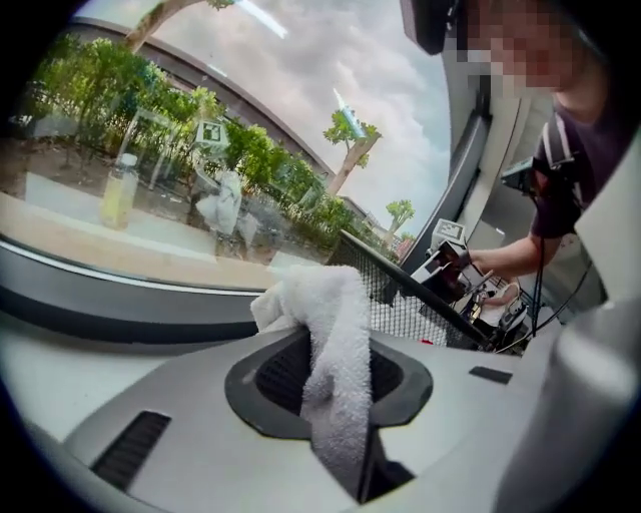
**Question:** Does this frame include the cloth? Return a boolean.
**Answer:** true

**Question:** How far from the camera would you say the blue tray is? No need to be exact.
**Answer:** I don't see a blue tray.

